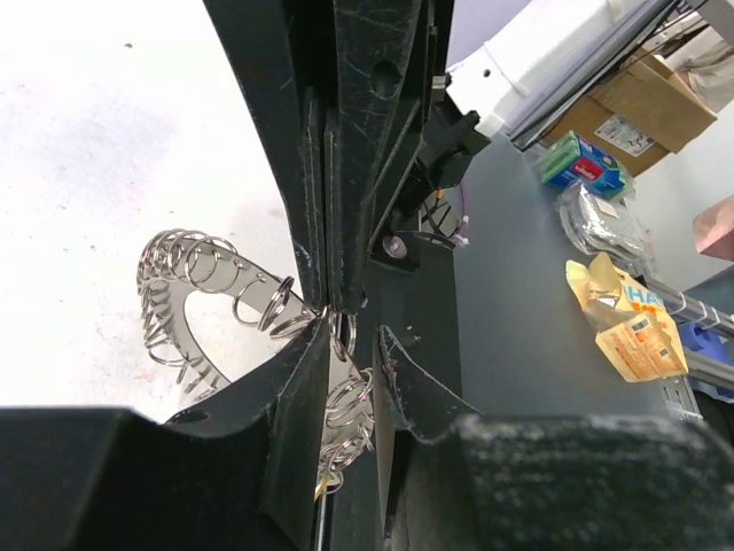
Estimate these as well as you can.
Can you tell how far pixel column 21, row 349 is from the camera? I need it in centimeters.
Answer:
29.1 cm
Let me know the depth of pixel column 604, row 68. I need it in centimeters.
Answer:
66.0 cm
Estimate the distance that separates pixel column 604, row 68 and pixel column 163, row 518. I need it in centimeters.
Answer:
79.9 cm
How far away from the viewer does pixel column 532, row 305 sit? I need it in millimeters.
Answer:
584 mm
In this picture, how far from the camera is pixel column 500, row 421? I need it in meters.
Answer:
0.034 m
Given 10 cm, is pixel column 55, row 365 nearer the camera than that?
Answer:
no
